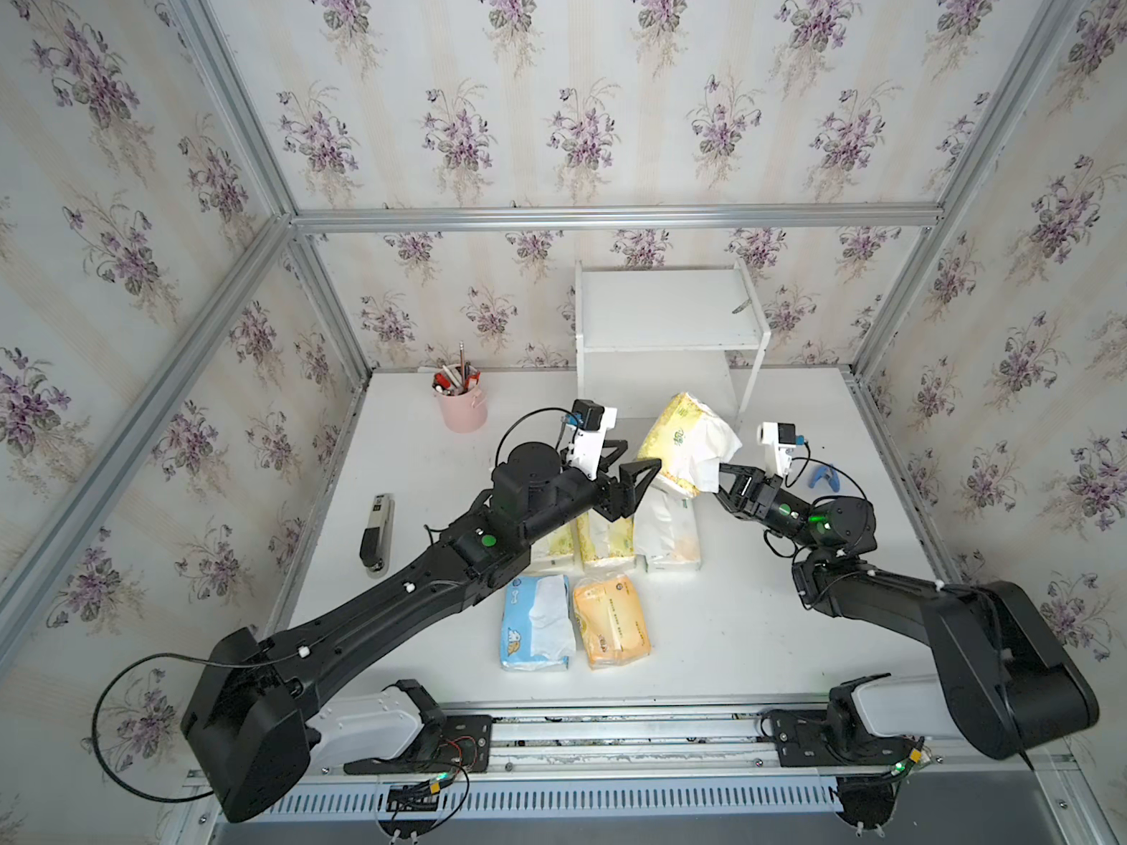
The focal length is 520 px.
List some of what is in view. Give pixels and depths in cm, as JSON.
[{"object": "orange tissue pack", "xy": [609, 609], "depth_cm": 84.1}, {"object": "blue tissue pack", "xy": [537, 627], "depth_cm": 79.6}, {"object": "white two-tier shelf", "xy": [650, 336], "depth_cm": 80.7}, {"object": "pink pen cup", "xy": [468, 411], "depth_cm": 105.7}, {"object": "black stapler", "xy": [377, 548], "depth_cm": 88.2}, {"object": "red pens in cup", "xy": [452, 380], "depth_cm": 107.0}]
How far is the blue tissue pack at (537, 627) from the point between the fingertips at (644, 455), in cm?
32.2
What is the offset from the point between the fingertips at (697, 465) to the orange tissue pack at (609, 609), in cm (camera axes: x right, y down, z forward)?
-12.0, 24.1, 11.1
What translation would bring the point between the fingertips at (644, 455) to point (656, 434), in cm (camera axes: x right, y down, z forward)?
1.5, -2.8, -0.4
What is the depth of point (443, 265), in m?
1.059
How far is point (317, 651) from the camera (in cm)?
42.9
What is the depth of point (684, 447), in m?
0.696
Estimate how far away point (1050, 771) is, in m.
0.731
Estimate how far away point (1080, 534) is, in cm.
73.6
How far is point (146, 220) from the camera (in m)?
0.673
